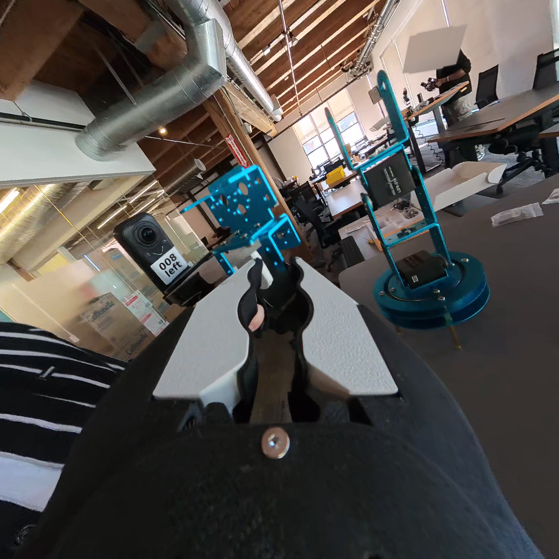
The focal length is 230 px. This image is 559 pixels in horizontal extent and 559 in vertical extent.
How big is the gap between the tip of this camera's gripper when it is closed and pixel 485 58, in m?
6.52

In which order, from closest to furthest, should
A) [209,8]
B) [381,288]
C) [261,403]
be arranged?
[381,288] < [261,403] < [209,8]

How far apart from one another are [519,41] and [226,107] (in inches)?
173.33

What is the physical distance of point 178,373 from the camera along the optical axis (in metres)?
0.07

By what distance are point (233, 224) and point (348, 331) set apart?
0.12m

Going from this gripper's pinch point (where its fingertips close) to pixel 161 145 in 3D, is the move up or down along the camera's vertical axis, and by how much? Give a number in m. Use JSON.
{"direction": "up", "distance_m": 2.720}

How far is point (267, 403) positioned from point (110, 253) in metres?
2.54

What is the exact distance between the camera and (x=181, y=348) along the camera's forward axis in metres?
0.08

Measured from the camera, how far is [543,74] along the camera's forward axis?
215.2 centimetres

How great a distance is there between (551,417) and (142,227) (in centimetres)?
41.1

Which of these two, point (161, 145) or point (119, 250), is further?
point (161, 145)

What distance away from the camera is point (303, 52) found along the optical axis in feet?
15.96

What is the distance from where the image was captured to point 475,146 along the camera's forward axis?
2840 millimetres

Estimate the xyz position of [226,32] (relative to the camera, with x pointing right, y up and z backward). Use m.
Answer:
(-0.543, 2.509, -2.382)

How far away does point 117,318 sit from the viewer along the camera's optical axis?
2457 millimetres

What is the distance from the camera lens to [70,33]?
2.23 m

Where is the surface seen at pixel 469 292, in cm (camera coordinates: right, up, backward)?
(19.6, -1.3, -24.2)

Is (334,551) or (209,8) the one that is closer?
(334,551)

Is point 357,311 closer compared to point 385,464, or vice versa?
point 385,464

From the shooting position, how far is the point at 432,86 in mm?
3268

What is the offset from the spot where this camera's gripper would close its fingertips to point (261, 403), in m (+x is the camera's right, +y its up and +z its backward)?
(-0.135, -0.978, -1.669)

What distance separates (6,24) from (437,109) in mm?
4440

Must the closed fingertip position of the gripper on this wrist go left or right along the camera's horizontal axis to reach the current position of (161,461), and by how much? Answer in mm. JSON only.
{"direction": "left", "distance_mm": 22}

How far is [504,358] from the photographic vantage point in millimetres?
242

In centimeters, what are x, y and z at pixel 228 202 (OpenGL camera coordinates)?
(-3.4, 5.0, -15.3)

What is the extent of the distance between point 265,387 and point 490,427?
6.348ft

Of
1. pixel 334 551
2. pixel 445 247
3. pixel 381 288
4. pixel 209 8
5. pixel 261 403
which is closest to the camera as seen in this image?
pixel 334 551
